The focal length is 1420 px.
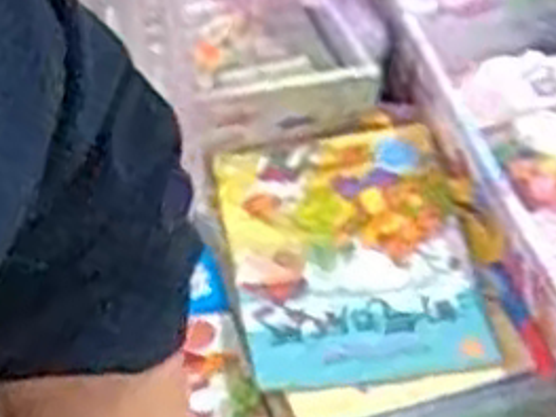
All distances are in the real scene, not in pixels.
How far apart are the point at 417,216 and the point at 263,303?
0.14m

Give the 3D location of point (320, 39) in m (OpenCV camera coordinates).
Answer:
(0.034, -0.137, 1.145)

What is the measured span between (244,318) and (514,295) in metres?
0.19

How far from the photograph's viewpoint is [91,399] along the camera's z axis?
0.44 m

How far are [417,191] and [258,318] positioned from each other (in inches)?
6.62

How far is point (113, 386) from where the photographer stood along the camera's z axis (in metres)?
0.44

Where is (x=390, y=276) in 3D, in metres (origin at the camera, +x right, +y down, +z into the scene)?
(0.079, 0.048, 1.002)

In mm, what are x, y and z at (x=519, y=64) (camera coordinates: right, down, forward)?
(192, -115, 1126)

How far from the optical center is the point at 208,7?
3.910 ft

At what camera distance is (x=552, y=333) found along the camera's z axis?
0.94 metres

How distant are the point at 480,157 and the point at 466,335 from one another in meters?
0.15

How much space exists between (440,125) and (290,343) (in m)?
0.22

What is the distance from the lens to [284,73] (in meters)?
1.15

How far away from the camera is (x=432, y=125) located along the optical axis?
3.552 ft

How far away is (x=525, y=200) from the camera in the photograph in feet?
3.35

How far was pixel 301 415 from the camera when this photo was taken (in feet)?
3.03

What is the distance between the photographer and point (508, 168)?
103.2 cm

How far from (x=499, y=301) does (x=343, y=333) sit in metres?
0.11
